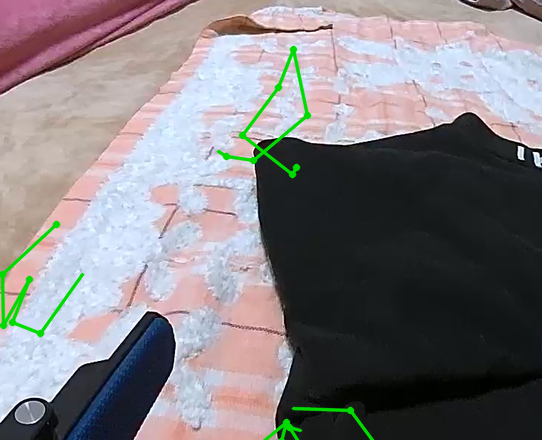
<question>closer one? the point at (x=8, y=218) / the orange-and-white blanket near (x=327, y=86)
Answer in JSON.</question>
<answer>{"value": "point at (x=8, y=218)"}</answer>
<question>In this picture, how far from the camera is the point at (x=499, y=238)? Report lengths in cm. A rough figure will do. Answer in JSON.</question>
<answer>{"value_cm": 20}</answer>
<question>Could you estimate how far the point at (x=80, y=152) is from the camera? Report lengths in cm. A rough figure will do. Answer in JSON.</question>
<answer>{"value_cm": 30}</answer>
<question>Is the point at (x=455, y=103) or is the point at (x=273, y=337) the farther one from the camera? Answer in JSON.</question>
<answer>{"value": "point at (x=455, y=103)"}</answer>
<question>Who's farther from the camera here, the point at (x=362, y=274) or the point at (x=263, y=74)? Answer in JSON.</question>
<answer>{"value": "point at (x=263, y=74)"}</answer>
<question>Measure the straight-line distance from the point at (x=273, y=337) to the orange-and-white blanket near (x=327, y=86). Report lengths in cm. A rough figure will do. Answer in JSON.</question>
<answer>{"value_cm": 26}</answer>
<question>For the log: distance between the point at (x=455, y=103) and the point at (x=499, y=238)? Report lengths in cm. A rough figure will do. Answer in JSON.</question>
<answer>{"value_cm": 21}</answer>
